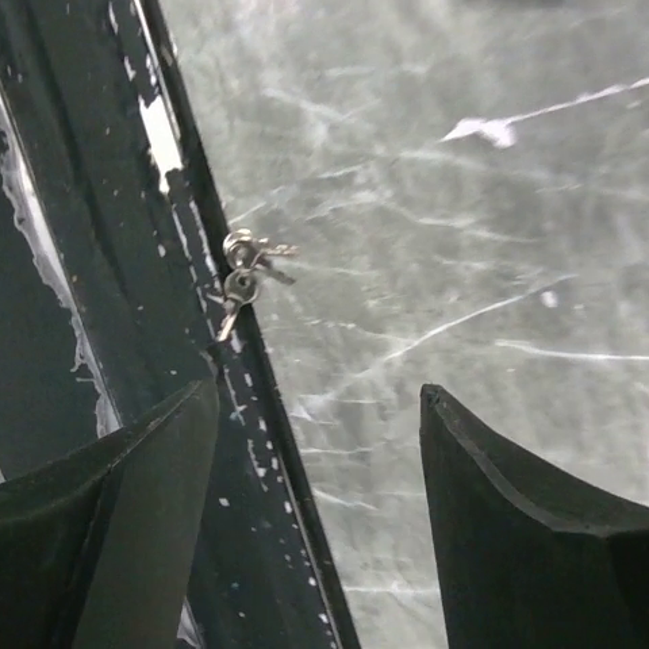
Query: How far in the gripper's pointing direction does the key at (x=241, y=284) lie beyond the fingertips?
Result: 97 mm
Query: How far must I translate sideways so my jaws align with the key at (x=241, y=284)?
Result: 37 mm left
